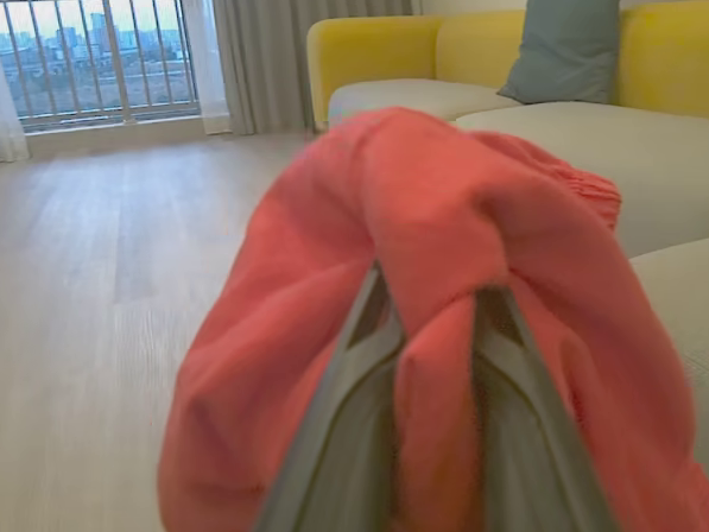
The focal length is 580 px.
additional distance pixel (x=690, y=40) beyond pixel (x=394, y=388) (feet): 4.4
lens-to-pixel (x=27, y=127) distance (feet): 11.5
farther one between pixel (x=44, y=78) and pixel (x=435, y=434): pixel (x=44, y=78)
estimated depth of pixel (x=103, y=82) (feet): 11.7
